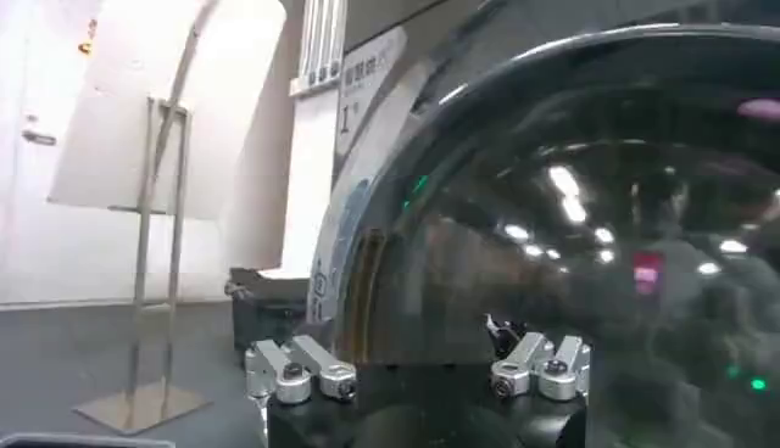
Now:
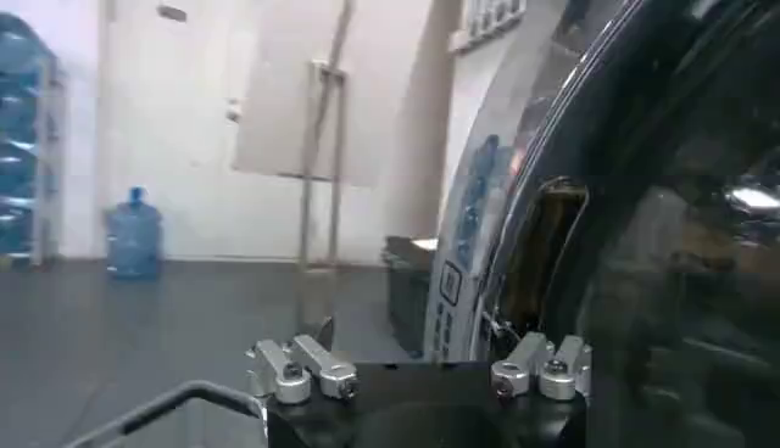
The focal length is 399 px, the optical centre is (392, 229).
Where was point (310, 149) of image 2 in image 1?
[147, 182]
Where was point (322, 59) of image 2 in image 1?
[161, 94]
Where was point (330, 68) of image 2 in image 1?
[171, 104]
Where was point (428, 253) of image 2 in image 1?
[275, 282]
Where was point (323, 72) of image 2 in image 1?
[163, 107]
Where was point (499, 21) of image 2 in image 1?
[333, 76]
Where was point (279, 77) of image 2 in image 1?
[112, 109]
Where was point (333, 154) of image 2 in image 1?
[173, 187]
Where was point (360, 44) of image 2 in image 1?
[202, 84]
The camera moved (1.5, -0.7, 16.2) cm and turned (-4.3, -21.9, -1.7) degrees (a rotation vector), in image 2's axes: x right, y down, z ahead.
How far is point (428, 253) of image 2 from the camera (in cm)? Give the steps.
Match in image 1: (275, 282)
Lens distortion: small
Without the rotation = (275, 282) rotated by (4.3, 21.9, 1.7) degrees = (430, 249)
Shift in y = 249 - 253 = -4 px, too small to triangulate
Estimated depth ≈ 166.0 cm
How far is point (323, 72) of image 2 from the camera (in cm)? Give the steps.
Match in image 1: (163, 107)
Lens distortion: small
Without the rotation = (163, 107) rotated by (4.3, 21.9, 1.7) degrees = (337, 87)
Shift in y = 87 - 72 = 15 px
Pixels from centre = 87 - 229 = -142 px
Depth = (focal length * move down - pixels from centre * move ahead) / shift = (399 * (-0.7) - (-142) * 16.2) / 15 = (-279.3 - (-2300.4)) / 15 = 2021.1 / 15 = 134.7 cm
